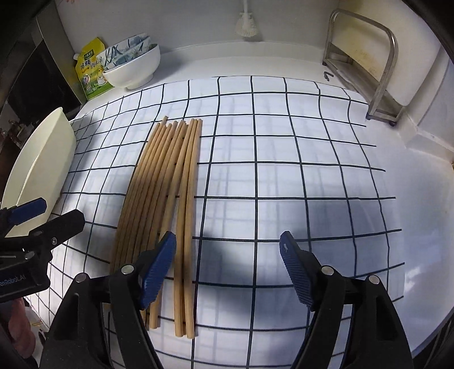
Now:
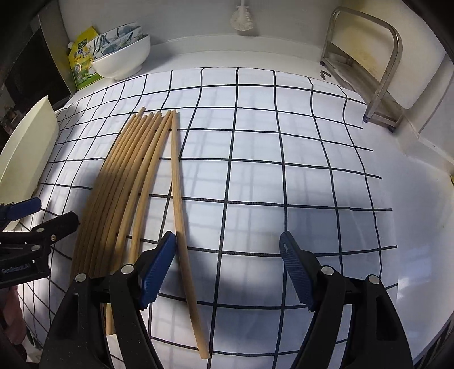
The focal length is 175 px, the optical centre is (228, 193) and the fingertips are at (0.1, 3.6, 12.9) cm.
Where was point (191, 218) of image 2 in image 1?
[227, 214]
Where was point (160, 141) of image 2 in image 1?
[189, 148]
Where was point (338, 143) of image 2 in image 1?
[345, 141]
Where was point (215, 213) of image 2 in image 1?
[248, 208]
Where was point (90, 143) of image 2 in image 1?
[115, 152]
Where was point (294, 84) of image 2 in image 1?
[303, 90]
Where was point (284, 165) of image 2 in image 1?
[301, 164]
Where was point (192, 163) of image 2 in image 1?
[222, 166]
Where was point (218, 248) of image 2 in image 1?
[253, 237]
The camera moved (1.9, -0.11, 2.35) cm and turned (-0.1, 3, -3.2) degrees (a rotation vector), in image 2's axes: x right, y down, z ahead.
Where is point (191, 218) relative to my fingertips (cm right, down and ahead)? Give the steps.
Match in image 1: (227, 214)
Lens distortion: small
Corrected for the turn = (227, 214) rotated by (0.1, -3, 3.2) degrees = (217, 213)
Disparity in x = 217 - 191 = 26 px
Pixels from centre = 217 - 228 = -11 px
Depth = (focal length × move right - pixels from centre × move ahead) / disparity = (175 × 1.9 - (-11) × 2.35) / 26 = (332.5 - (-25.85)) / 26 = 358.35 / 26 = 13.8 cm
Right of the camera = (x - centre x) × depth / focal length = (191 - 228) × 13.8 / 175 = -2.9 cm
Down from the camera = (y - centre y) × depth / focal length = (218 - 193) × 13.8 / 175 = 2.0 cm
Offset = (right, down, depth) - fingertips = (-2.9, 2.0, 13.8) - (0.1, 3.6, 12.9) = (-3.0, -1.6, 0.9) cm
If I closed now, would that point be between the fingertips? maybe
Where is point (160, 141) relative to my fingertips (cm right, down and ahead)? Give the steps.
Match in image 1: (189, 148)
Lens distortion: too large to triangulate
Depth by eye ≈ 16.2 cm
Right of the camera ≈ -6.9 cm
Down from the camera ≈ -5.2 cm
Offset = (right, down, depth) - fingertips = (-6.9, -5.2, 16.2) - (0.1, 3.6, 12.9) = (-7.0, -8.8, 3.3) cm
If I closed now, would that point be between the fingertips? no
